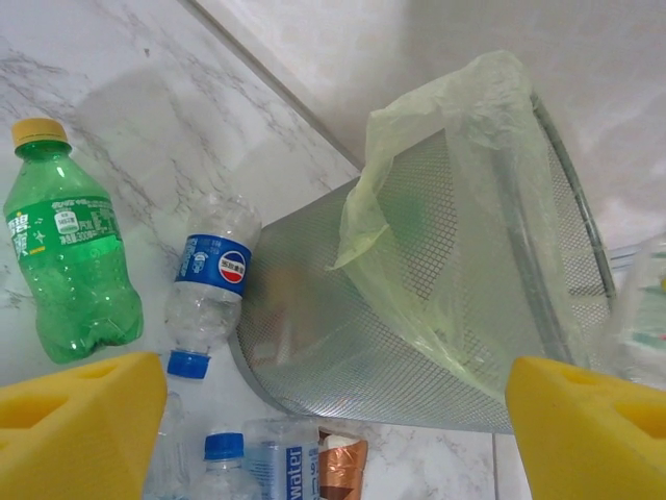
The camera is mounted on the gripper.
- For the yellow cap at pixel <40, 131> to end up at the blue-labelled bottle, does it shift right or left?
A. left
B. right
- B.
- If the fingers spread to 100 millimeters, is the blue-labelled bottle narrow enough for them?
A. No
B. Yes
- B.
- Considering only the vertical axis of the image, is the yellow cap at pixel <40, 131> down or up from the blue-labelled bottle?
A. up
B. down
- A.
